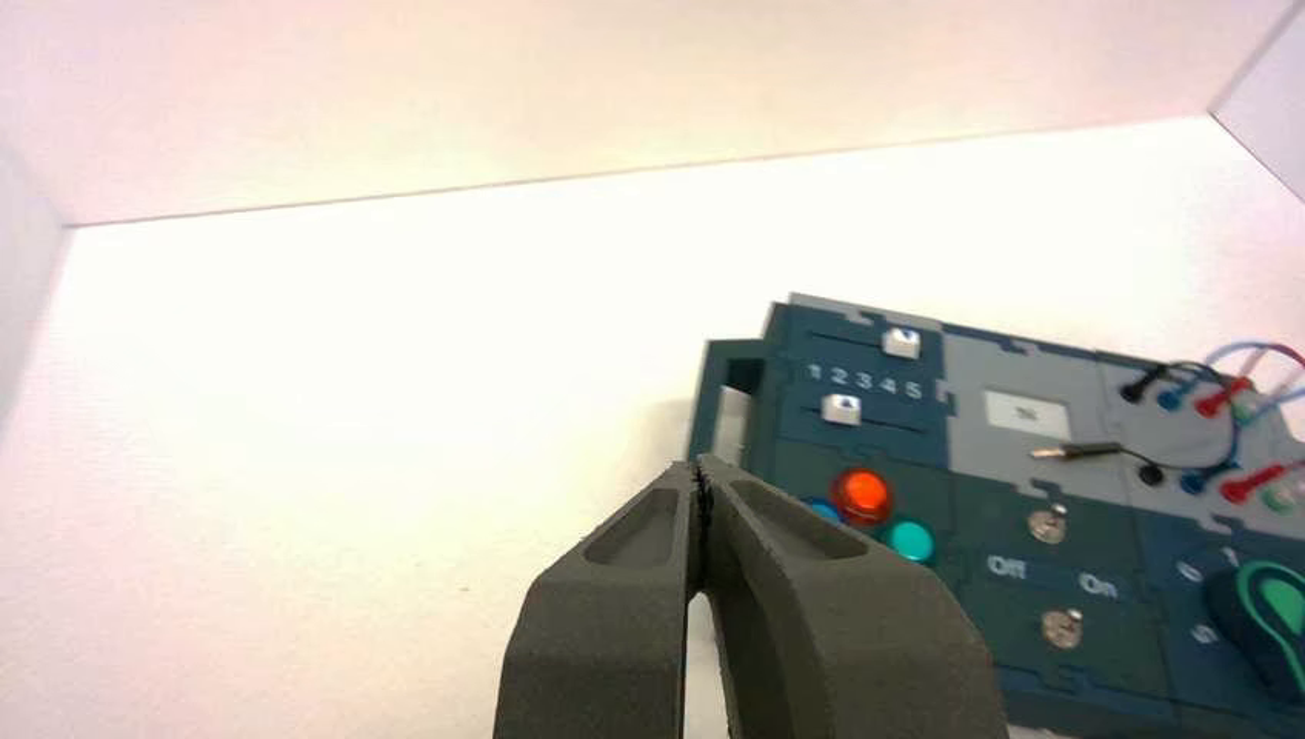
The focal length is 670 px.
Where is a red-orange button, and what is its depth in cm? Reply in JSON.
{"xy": [864, 494], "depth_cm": 35.1}
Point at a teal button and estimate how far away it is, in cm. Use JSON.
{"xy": [911, 538], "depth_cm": 33.9}
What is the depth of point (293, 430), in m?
0.453
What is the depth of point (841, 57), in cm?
56.1
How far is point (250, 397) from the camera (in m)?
0.464
